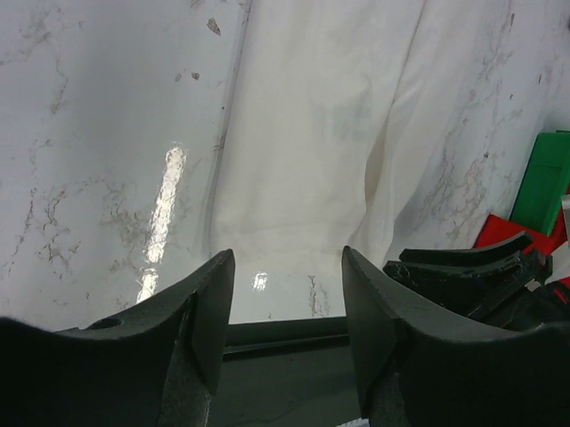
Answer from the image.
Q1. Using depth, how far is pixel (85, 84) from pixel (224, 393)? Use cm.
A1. roughly 26.9 centimetres

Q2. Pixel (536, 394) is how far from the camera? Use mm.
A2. Looks like 37 millimetres.

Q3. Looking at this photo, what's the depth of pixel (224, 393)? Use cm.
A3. It's roughly 31.3 centimetres from the lens.

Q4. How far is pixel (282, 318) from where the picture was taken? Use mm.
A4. About 333 millimetres.

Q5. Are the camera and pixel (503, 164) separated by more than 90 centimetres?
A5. No.

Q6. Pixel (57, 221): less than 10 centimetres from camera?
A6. No.

